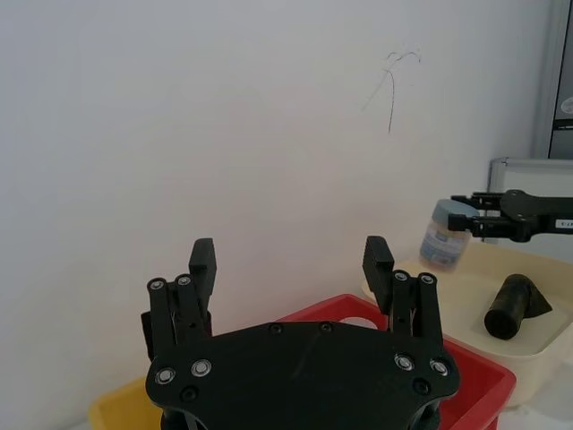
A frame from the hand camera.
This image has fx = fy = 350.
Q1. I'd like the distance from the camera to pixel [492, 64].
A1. about 83.6 centimetres

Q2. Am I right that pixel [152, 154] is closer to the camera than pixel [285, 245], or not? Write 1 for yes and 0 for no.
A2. 1

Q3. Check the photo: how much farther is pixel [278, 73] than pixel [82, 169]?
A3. about 12.4 centimetres

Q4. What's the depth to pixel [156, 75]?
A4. about 39.8 centimetres

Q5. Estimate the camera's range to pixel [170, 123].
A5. about 41.7 centimetres

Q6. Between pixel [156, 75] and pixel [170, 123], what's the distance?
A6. about 5.4 centimetres

